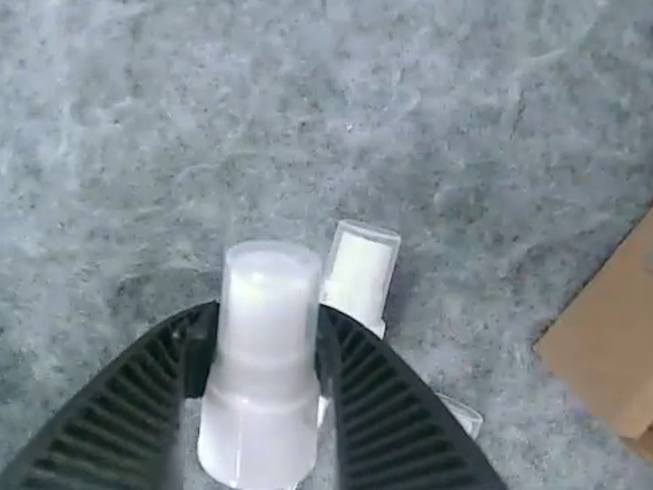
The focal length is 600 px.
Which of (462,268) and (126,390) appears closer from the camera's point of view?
(126,390)

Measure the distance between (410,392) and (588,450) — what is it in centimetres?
10.2

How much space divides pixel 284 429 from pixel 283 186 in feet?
0.24

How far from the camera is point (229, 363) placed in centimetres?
12.1

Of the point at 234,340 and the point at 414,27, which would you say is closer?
the point at 234,340

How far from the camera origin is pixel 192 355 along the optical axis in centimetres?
11.8

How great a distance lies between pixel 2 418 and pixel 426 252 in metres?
0.14

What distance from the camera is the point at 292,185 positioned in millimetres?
171

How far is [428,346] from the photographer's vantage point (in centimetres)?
17.7

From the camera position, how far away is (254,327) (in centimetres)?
11.9

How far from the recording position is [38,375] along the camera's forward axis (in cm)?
18.2

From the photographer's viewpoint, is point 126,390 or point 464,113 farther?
point 464,113

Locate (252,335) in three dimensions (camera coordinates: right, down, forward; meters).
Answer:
(-0.015, 0.018, 0.119)

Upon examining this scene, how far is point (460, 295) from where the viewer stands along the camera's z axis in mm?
174

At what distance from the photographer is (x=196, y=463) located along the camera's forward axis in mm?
185

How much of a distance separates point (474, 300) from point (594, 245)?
0.117 feet

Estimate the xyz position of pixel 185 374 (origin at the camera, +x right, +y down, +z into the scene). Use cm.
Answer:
(-2.7, 2.4, 11.4)

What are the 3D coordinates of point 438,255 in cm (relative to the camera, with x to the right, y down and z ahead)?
(3.2, 0.3, 17.3)

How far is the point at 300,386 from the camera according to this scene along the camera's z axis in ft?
0.41

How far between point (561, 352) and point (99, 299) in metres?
0.13

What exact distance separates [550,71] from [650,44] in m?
0.03
